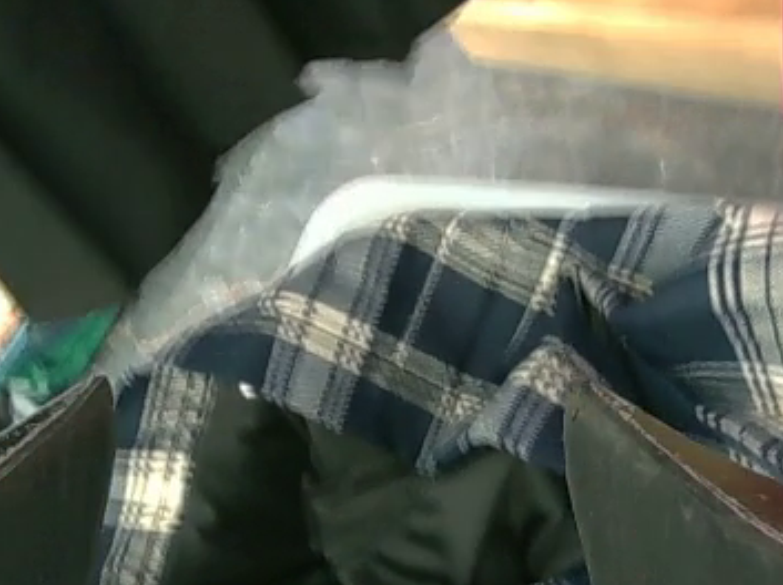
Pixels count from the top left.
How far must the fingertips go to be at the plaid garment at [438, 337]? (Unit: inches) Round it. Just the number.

10

